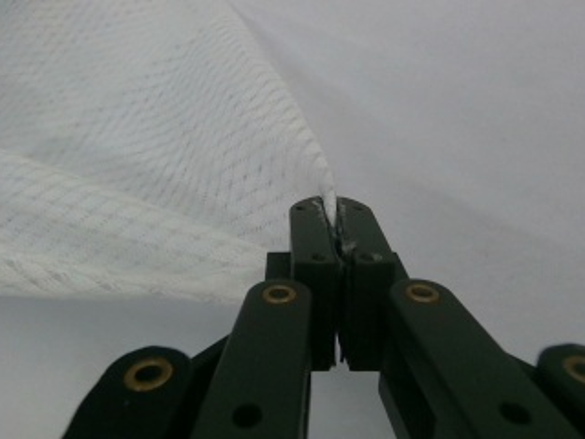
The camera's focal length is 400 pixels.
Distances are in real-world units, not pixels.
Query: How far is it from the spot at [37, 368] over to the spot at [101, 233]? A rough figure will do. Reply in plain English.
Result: The estimated distance from the spot at [101, 233] to the spot at [37, 368] is 59mm.
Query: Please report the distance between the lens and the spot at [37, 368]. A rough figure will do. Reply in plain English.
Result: The photo places the spot at [37, 368] at a depth of 161mm.
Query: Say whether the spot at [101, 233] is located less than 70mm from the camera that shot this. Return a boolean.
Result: false
